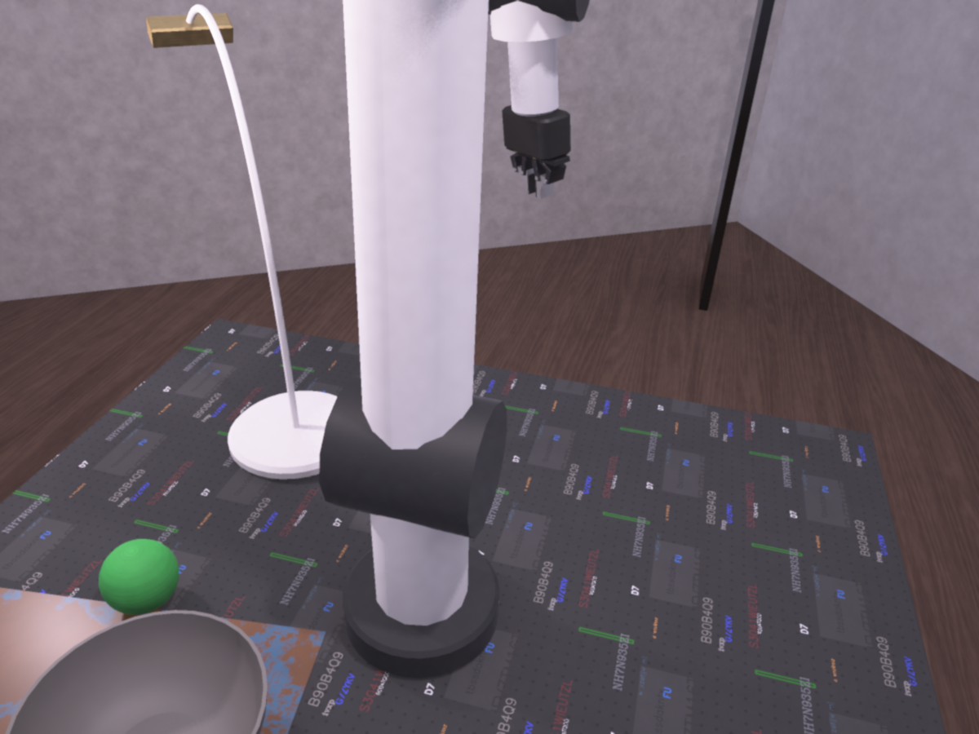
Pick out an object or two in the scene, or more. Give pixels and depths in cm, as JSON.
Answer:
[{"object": "ball", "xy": [139, 577], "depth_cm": 66.0}]

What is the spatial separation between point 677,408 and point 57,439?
193.0 centimetres

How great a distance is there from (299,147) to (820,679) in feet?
8.871

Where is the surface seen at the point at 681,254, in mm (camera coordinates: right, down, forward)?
(865, -505, 3405)

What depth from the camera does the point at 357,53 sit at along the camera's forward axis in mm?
423

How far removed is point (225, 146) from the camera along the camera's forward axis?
9.241 ft

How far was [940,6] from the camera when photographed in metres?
2.538

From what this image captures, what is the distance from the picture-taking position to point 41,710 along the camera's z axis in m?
0.567

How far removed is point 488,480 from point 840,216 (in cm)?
297.7

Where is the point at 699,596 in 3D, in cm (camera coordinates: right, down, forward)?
(20.4, 22.3, 73.3)

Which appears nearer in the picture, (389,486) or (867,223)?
(389,486)

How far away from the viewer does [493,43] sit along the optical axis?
9.592ft

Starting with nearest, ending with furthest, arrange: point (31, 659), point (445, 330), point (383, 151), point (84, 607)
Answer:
point (383, 151) → point (445, 330) → point (31, 659) → point (84, 607)

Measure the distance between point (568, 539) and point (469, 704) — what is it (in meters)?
0.213

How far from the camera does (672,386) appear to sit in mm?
2526

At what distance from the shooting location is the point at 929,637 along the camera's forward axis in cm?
171.4

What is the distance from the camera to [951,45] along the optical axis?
251.9 centimetres

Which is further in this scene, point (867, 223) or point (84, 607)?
point (867, 223)
